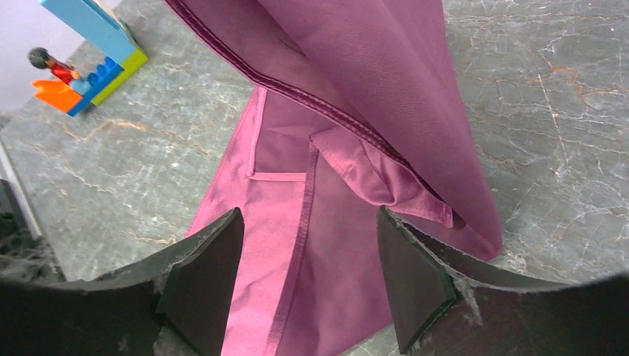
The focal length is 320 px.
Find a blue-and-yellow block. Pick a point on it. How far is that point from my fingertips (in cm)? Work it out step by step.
Where the fingertips would meet: at (309, 215), depth ≈ 15.0 cm
Blue-and-yellow block: at (101, 77), depth ≈ 42.1 cm
Ahead = object depth - fingertip depth = 42.1 - 15.0 = 27.1 cm
Right of the fingertips ≈ -27.9 cm
Down from the fingertips ≈ -15.2 cm
Straight-line distance = √(ahead² + right² + down²) = √(27.1² + (-27.9)² + (-15.2)²) = 41.8 cm
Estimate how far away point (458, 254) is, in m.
0.092
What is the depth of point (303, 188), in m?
0.270
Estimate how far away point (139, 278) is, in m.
0.071
